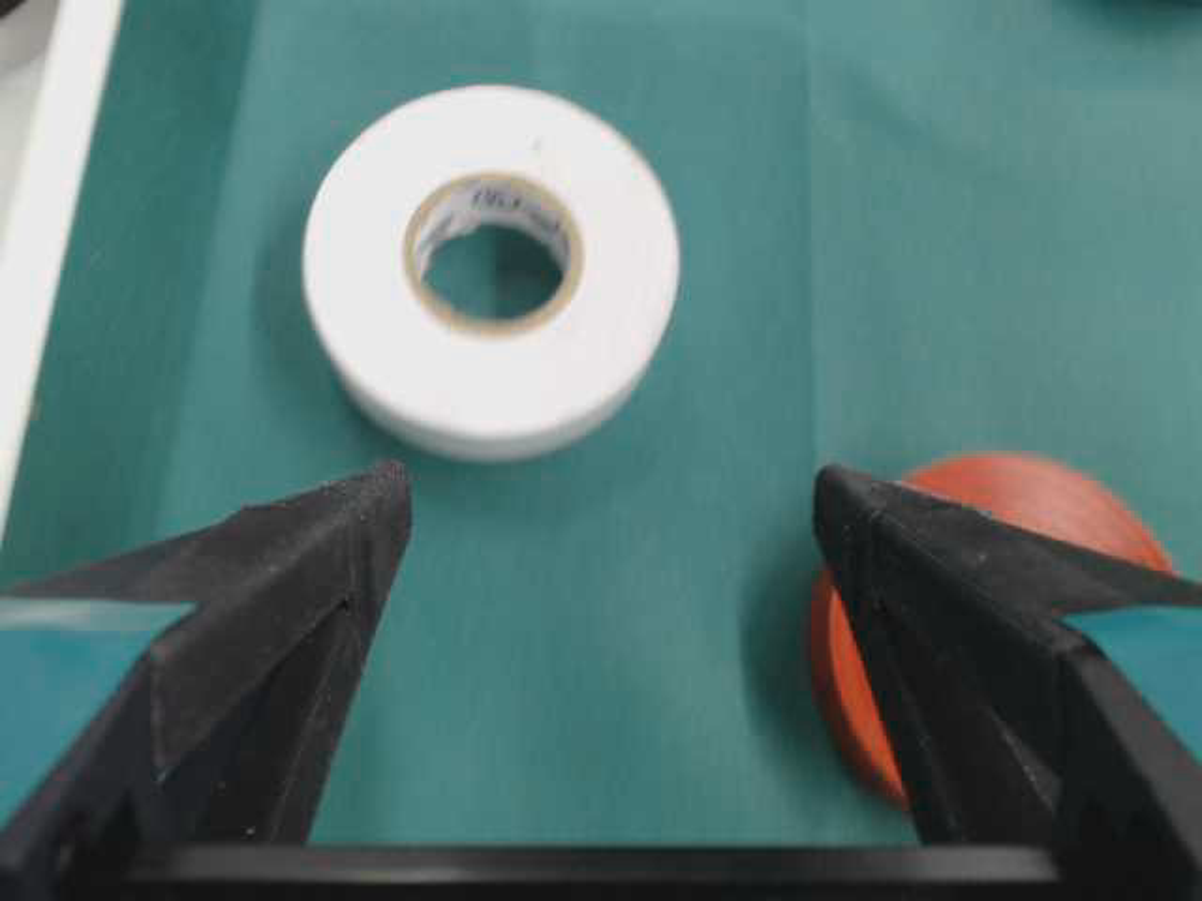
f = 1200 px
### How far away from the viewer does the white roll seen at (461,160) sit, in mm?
244 mm.

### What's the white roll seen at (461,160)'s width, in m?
0.074 m.

